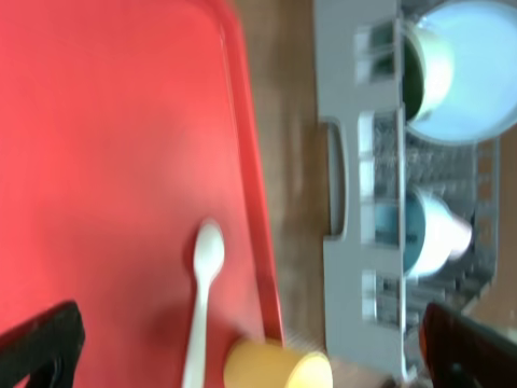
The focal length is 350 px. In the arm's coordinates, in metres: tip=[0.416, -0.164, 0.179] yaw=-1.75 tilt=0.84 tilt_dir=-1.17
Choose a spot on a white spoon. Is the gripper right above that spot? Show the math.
White spoon: pixel (209, 249)
Where the gripper would land: (59, 235)
Gap right in the picture: about 0.120 m
Gap up in the picture: about -0.022 m
Picture right, in the arm's axes = (cos(yaw), sin(yaw)) = (cos(-1.75), sin(-1.75)) = (-0.178, -0.984)
Picture up, in the arm's axes = (-sin(yaw), cos(yaw)) = (0.984, -0.178)
Move = gap right * picture right + gap up * picture up = 0.120 * (-0.178, -0.984) + (-0.022) * (0.984, -0.178) = (-0.043, -0.114) m
Target = tip + move = (0.416, -0.164) + (-0.043, -0.114) = (0.373, -0.278) m
Distance to move = sqrt((-0.043)^2 + (-0.114)^2) = 0.122 m
Lined up (within 0.02 m)? 0.122 >= 0.02, so no
